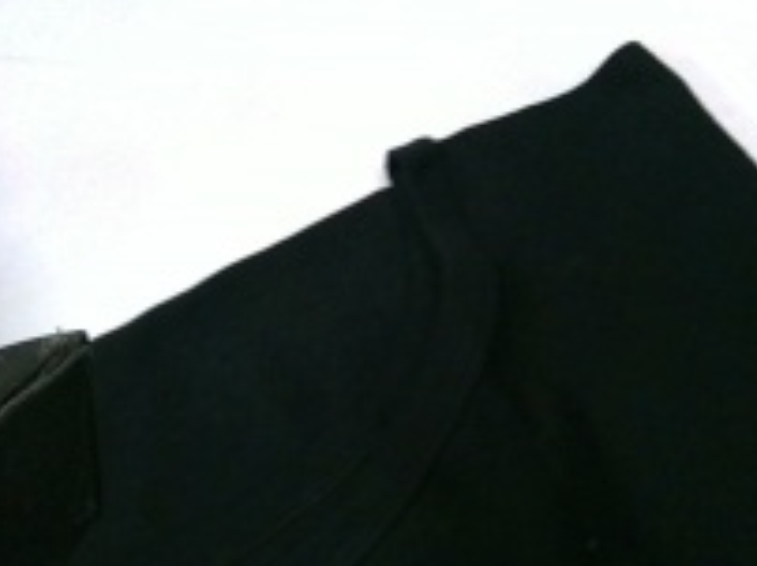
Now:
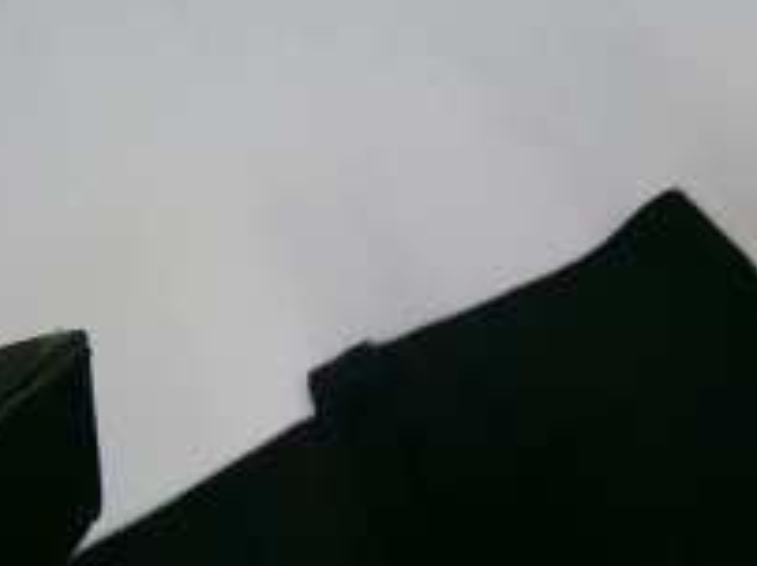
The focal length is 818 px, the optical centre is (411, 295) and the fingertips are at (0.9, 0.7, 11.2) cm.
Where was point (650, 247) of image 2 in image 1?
[617, 78]
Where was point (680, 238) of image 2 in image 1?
[639, 73]
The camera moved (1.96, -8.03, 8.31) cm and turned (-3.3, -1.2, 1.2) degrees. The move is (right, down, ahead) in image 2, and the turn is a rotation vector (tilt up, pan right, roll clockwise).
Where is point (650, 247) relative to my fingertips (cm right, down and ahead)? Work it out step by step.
Same point in image 1: (617, 78)
Lens distortion: small
Without the rotation = (617, 78) rotated by (3.3, 1.2, -1.2) degrees = (634, 21)
Parallax in y = 21 − 247 = -226 px
Pixels from centre = 21 − 295 = -274 px
Depth = (focal length × move down − pixels from centre × move ahead) ÷ parallax = (818 × (-8.03) − (-274) × 8.31) ÷ (-226) = (-6568.54 − (-2276.94)) ÷ (-226) = -4291.6 ÷ (-226) = 19.0 cm
Right of the camera = (x − centre x) × depth ÷ focal length = (650 − 411) × 19.0 ÷ 818 = 5.6 cm
Down from the camera = (y − centre y) × depth ÷ focal length = (247 − 295) × 19.0 ÷ 818 = -1.1 cm
From the fingertips = (right, down, depth) − fingertips = (5.6, -1.1, 19.0) − (0.9, 0.7, 11.2) = (4.7, -1.8, 7.8) cm
Between the fingers? no
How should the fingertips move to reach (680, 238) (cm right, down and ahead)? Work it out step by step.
Same point in image 1: (639, 73)
Lens distortion: small
Without the rotation = (639, 73) rotated by (3.3, 1.2, -1.2) degrees = (657, 15)
Parallax in y = 15 − 238 = -223 px
Pixels from centre = 15 − 295 = -280 px
Depth = (focal length × move down − pixels from centre × move ahead) ÷ parallax = (818 × (-8.03) − (-280) × 8.31) ÷ (-223) = (-6568.54 − (-2326.8)) ÷ (-223) = -4241.74 ÷ (-223) = 19.0 cm
Right of the camera = (x − centre x) × depth ÷ focal length = (680 − 411) × 19.0 ÷ 818 = 6.2 cm
Down from the camera = (y − centre y) × depth ÷ focal length = (238 − 295) × 19.0 ÷ 818 = -1.3 cm
From the fingertips = (right, down, depth) − fingertips = (6.2, -1.3, 19.0) − (0.9, 0.7, 11.2) = (5.3, -2.0, 7.8) cm
Between the fingers? no
